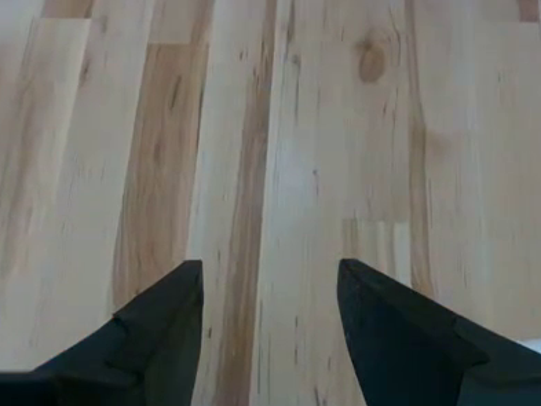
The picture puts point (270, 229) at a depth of two hundred seventy-two millimetres.
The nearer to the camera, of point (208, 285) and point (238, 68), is point (208, 285).
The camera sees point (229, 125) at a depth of two hundred ninety millimetres.
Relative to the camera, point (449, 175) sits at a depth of two hundred eighty-four millimetres.
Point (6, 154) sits two hundred eighty-one millimetres from the camera.
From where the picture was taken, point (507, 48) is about three hundred ten millimetres away.
